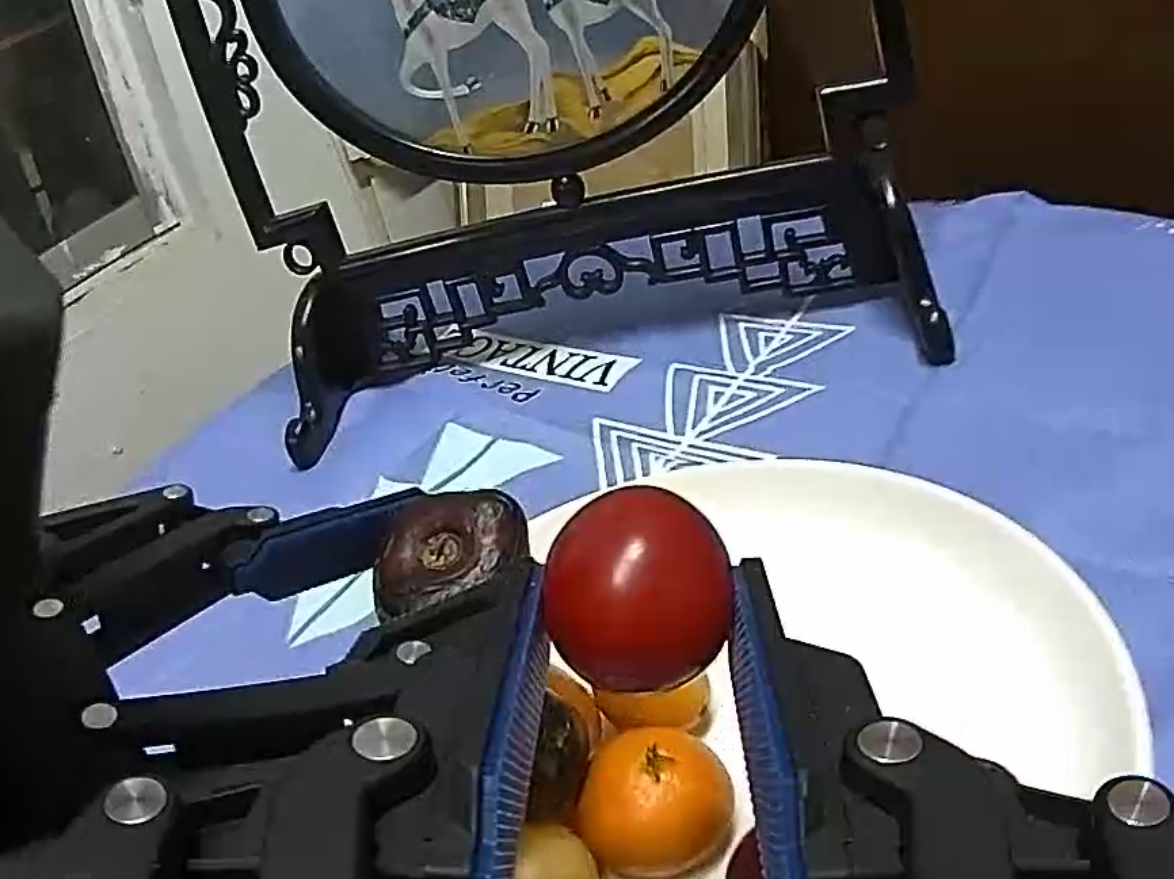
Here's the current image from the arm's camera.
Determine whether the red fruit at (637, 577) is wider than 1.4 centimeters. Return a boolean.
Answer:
true
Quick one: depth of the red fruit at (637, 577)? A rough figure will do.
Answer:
11 centimeters
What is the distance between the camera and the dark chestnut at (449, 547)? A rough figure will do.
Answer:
19 centimeters
